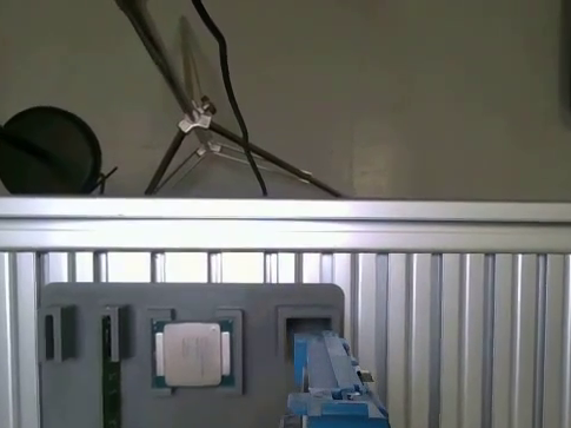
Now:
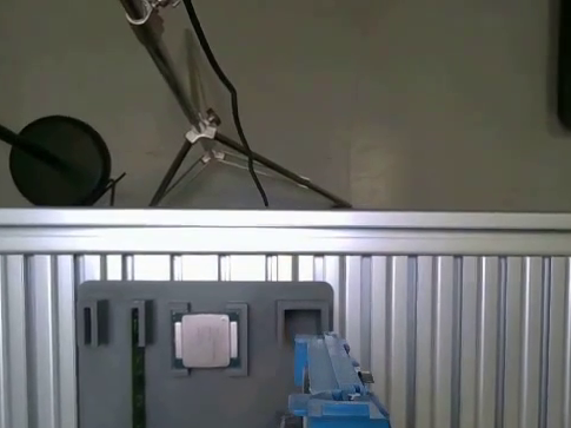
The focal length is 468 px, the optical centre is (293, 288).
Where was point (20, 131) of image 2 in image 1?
[5, 123]
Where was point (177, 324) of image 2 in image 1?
[158, 335]
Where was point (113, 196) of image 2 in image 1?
[102, 192]
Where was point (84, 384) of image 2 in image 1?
[48, 406]
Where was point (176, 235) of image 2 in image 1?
[157, 228]
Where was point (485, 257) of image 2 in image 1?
[520, 255]
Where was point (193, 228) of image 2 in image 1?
[178, 220]
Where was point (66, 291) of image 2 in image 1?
[27, 296]
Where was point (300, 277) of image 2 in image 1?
[305, 279]
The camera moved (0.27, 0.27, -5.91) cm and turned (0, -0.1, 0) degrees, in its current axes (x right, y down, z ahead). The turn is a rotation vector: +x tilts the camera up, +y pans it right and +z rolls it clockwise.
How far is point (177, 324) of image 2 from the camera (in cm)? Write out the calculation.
Match in image 1: (158, 335)
Lens distortion: small
With the camera's turn undone = (158, 335) rotated by (0, 0.1, 0) degrees = (159, 335)
Parallax in x = 159 - 177 = -18 px
Pixels from centre = 159 - 293 = -134 px
Depth = (focal length * move right - pixels from centre * move ahead) / parallax = (468 * 0.27 - (-134) * (-5.91)) / (-18) = (126.36 - 791.94) / (-18) = -665.58 / (-18) = 37.0 cm
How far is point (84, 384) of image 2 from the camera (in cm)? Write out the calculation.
Match in image 1: (48, 406)
Lens distortion: small
With the camera's turn undone = (48, 406) rotated by (0, 0.1, 0) degrees = (49, 406)
Parallax in x = 49 - 84 = -35 px
Pixels from centre = 49 - 293 = -244 px
Depth = (focal length * move right - pixels from centre * move ahead) / parallax = (468 * 0.27 - (-244) * (-5.91)) / (-35) = (126.36 - 1442.04) / (-35) = -1315.68 / (-35) = 37.6 cm
